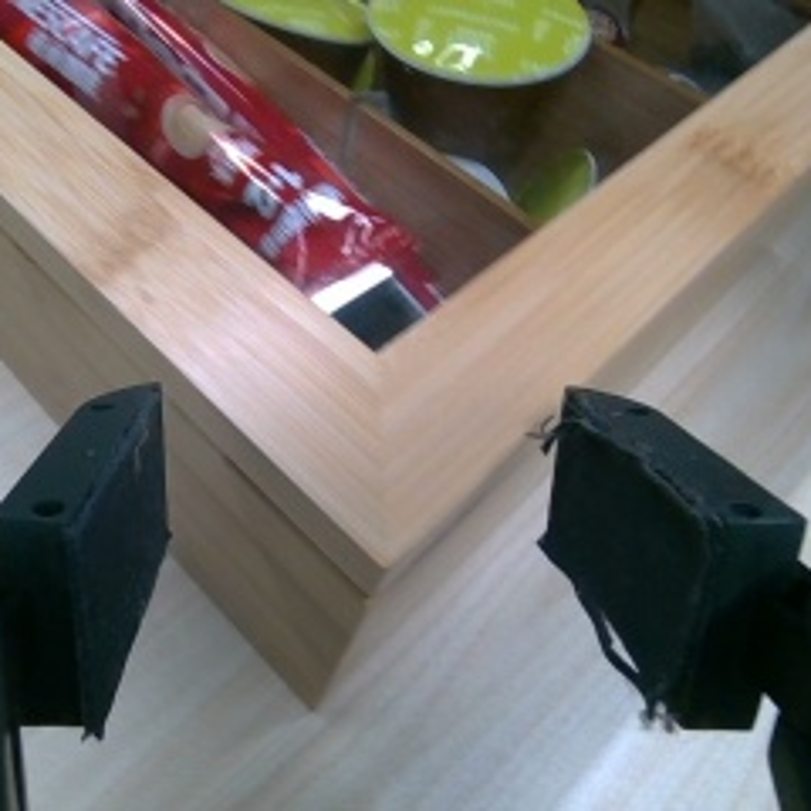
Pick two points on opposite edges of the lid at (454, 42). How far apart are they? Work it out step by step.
Actual size: about 5.0 cm
Edges: (380, 42), (589, 42)
Apparent size = 589 - 380 = 209 px
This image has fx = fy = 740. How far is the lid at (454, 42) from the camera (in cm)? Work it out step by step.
Distance = focal length * actual size / apparent size = 740 * 5.0 / 209 = 17.7 cm
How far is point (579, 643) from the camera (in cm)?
17.5
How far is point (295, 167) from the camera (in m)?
0.141
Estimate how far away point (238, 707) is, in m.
0.161
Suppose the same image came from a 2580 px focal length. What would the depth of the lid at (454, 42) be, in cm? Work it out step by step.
Distance = focal length * actual size / apparent size = 2580 * 5.0 / 209 = 61.7 cm
